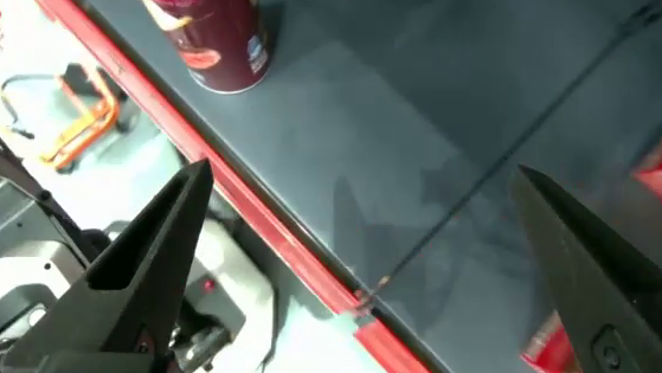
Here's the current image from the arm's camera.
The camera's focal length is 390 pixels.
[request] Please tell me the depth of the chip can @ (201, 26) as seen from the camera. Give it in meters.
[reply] About 0.226 meters.
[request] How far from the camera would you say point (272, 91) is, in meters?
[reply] About 0.298 meters.
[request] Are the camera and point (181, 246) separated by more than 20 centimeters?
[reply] No.
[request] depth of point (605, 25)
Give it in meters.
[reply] About 0.299 meters.
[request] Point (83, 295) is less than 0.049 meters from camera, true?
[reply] No.
